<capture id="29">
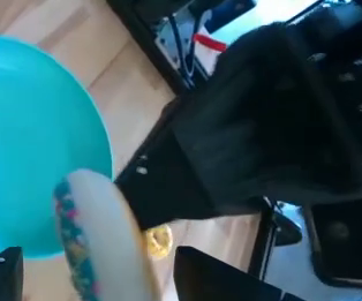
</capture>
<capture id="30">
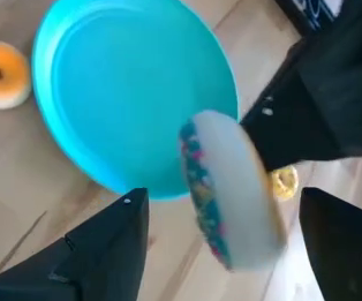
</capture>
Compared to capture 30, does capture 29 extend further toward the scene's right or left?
right

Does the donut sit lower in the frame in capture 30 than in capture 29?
no

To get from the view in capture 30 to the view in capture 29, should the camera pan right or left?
right

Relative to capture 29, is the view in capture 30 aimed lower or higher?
lower

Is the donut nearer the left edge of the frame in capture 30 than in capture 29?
no

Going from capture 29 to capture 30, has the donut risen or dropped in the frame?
risen

